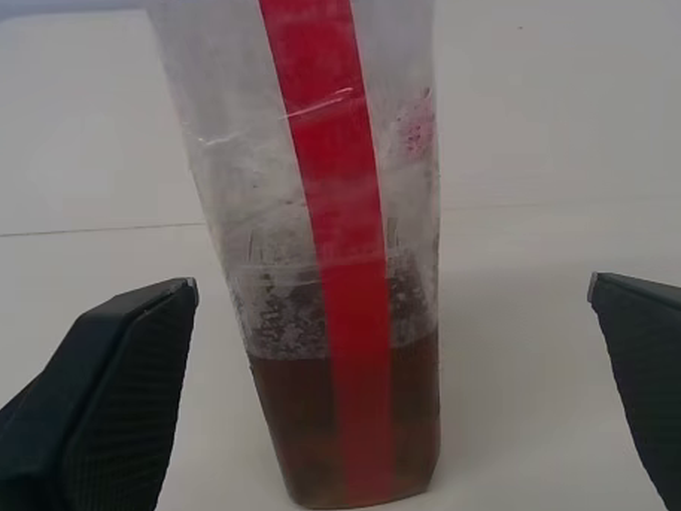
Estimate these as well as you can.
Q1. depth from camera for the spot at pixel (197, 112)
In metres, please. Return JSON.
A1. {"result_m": 0.101}

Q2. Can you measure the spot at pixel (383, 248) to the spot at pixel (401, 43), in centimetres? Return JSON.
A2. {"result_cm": 3.9}

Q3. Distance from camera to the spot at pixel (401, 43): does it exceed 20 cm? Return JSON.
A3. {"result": false}

